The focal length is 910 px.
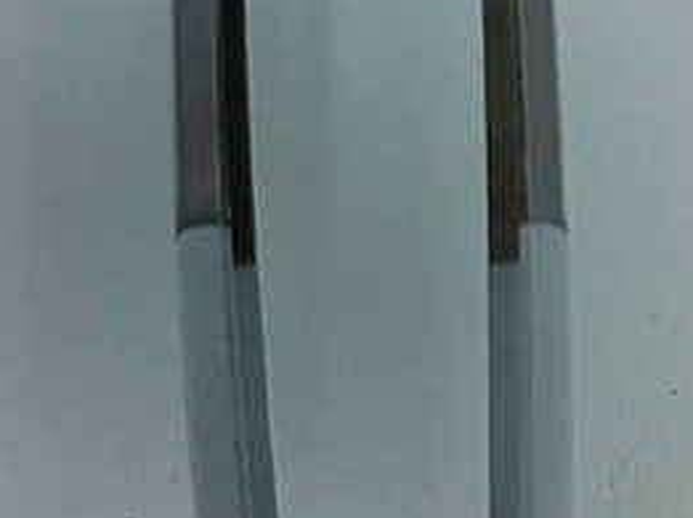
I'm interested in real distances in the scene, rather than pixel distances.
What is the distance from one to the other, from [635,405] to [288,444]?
104 mm

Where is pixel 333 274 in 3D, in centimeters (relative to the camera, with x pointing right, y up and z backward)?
(-0.4, -0.4, -25.4)

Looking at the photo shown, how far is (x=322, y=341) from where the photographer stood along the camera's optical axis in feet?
0.823

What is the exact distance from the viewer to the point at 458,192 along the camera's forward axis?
26.3cm

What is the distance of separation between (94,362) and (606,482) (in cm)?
15.1

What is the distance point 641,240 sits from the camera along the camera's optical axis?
270 millimetres

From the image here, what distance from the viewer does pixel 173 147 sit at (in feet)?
0.818

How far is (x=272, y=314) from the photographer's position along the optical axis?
0.818 ft

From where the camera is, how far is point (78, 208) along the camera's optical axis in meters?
0.244

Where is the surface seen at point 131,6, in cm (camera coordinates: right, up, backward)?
(-6.3, 7.2, -25.3)

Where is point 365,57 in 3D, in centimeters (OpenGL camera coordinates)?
(0.5, 5.9, -26.3)

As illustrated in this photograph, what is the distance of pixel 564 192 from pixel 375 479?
101 mm

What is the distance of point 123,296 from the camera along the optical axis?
0.799 feet

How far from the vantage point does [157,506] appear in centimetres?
23.8

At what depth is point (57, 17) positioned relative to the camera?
0.249 metres
